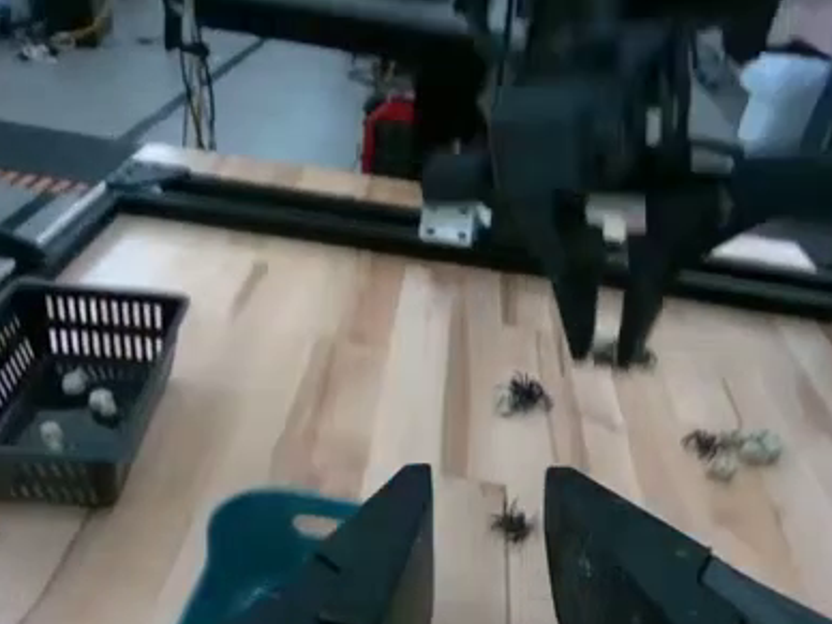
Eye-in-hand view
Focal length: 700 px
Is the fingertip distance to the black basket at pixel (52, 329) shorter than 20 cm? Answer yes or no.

no

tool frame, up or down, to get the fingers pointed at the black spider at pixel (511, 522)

down

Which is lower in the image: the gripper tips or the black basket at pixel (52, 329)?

the gripper tips

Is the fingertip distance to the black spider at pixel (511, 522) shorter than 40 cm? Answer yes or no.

yes

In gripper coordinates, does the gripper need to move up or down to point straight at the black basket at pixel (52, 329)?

down

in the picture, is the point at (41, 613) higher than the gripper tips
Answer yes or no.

no

